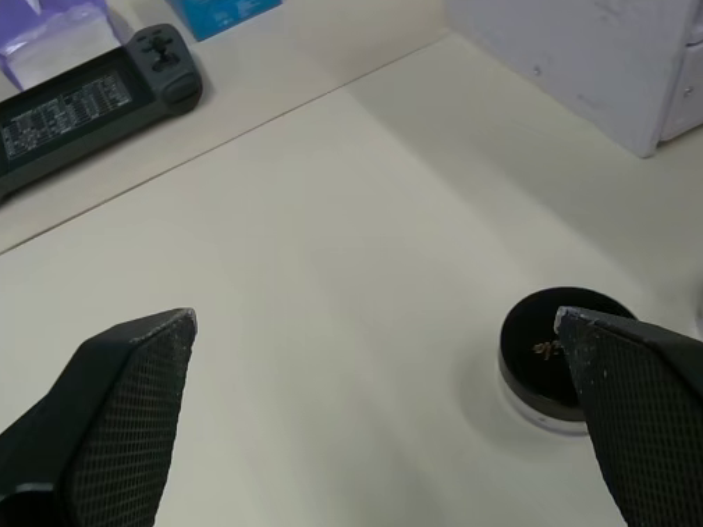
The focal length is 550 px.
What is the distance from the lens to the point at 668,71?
0.247m

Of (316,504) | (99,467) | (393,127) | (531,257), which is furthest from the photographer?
(393,127)

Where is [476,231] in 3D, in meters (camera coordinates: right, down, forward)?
(0.062, -0.016, 0.280)

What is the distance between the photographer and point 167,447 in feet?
0.276

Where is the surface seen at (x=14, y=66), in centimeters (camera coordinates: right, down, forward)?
(-27.0, -15.8, 42.6)

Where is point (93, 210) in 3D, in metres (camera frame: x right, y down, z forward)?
(-0.174, -0.036, 0.363)

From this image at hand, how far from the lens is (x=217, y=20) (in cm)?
45.9

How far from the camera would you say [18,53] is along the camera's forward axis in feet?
1.397

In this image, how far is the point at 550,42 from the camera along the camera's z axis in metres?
0.308

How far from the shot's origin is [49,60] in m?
0.430

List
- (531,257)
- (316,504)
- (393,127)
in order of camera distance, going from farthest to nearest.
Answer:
1. (393,127)
2. (531,257)
3. (316,504)

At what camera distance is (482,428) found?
212mm

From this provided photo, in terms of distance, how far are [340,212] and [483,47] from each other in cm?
16.3

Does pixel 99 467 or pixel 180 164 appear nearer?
pixel 99 467

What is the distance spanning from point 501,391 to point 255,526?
108 millimetres

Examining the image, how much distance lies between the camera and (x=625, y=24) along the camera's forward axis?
0.255 m

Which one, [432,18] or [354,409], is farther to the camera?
[432,18]

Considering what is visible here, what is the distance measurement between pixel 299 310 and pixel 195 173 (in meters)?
0.149

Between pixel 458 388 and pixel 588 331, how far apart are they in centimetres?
13.6

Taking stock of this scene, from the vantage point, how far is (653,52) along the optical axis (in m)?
0.249

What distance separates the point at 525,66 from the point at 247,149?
18.3 cm

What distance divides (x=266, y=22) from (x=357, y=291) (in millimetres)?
300

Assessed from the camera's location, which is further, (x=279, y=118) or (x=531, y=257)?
(x=279, y=118)
